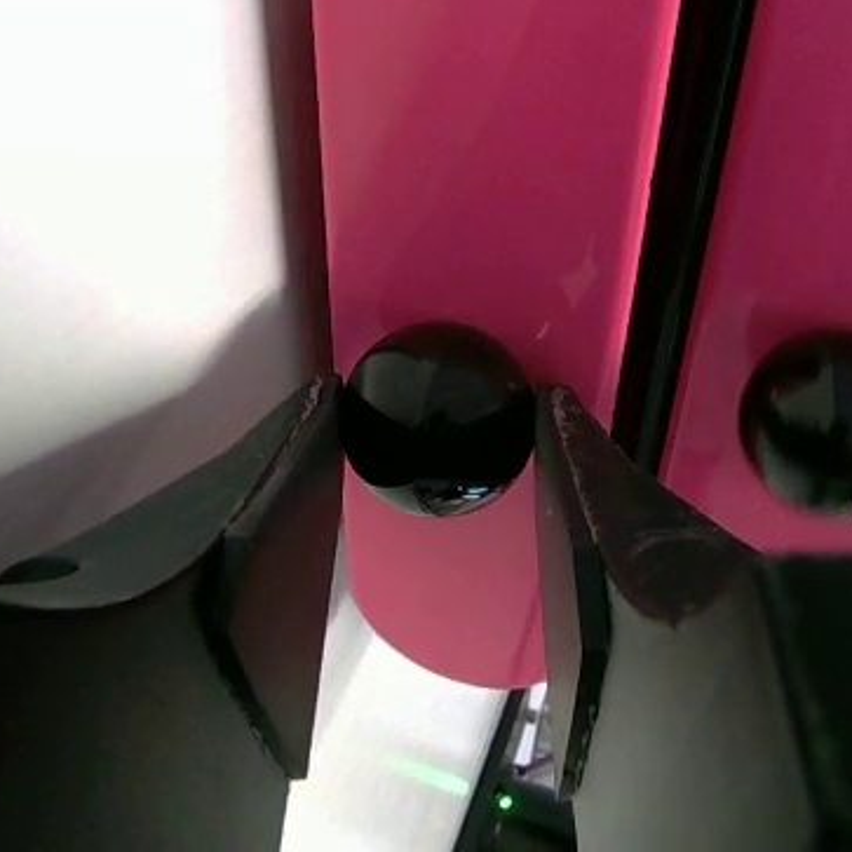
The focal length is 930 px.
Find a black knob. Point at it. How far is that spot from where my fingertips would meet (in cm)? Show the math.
Where the fingertips would meet: pixel (437, 401), depth: about 14.9 cm
Black knob: pixel (437, 404), depth: about 13.7 cm
Forward = object depth - fingertip depth = 13.7 - 14.9 = -1.2 cm
Right of the fingertips: about 0.0 cm
Down from the fingertips: about -0.1 cm
Straight-line distance = sqrt(forward^2 + right^2 + down^2) = sqrt((-1.2)^2 + 0.0^2 + (-0.1)^2) = 1.2 cm
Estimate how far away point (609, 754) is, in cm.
6.7
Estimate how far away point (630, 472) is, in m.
0.10
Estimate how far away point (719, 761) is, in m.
0.05
